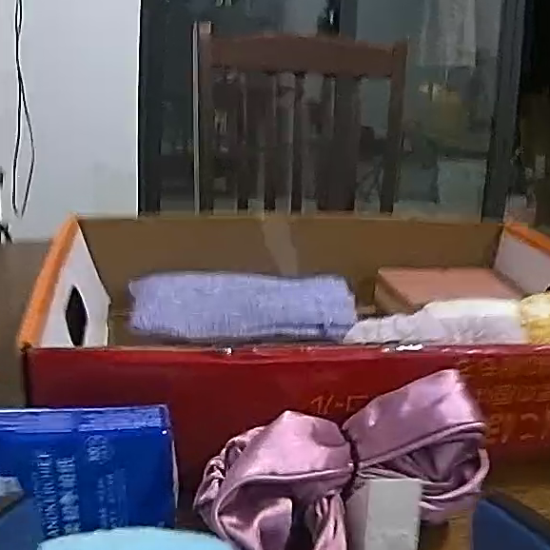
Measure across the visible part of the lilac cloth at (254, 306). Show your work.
Real size ≈ 13.6 cm
Edges: (132, 306), (354, 306)
Size in the image = 354 - 132 = 222 px
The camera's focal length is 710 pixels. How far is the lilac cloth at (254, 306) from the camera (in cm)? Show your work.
Distance from the camera = focal length · real size / size in the image = 710 · 13.6 / 222 = 43.5 cm
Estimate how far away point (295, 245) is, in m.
0.496
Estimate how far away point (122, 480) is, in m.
0.250
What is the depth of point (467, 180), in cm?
224.3
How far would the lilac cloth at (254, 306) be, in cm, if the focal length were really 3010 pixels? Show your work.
Distance from the camera = focal length · real size / size in the image = 3010 · 13.6 / 222 = 184.4 cm
